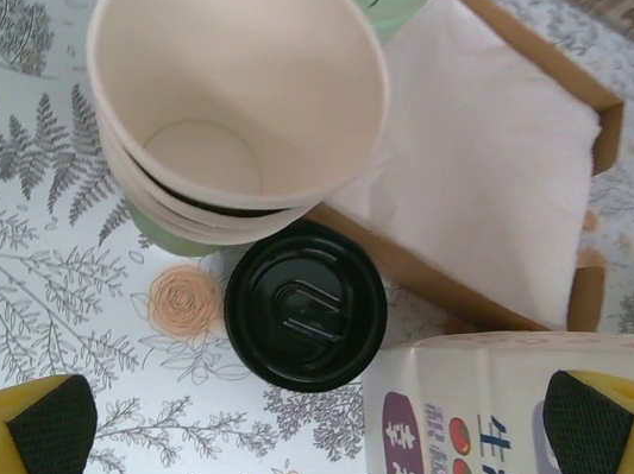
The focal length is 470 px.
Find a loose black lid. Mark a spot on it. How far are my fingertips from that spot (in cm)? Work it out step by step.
Where the fingertips would meet: at (318, 394), depth ~ 9.4 cm
Loose black lid: at (306, 305), depth ~ 26.7 cm
Forward = object depth - fingertip depth = 26.7 - 9.4 = 17.3 cm
Right of the fingertips ~ -0.4 cm
Down from the fingertips ~ 1.2 cm
Straight-line distance = sqrt(forward**2 + right**2 + down**2) = sqrt(17.3**2 + (-0.4)**2 + 1.2**2) = 17.3 cm
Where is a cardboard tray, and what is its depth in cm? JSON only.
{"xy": [609, 130], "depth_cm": 35.8}
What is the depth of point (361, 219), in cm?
26.4
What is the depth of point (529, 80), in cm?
34.8
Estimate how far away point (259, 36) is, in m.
0.174
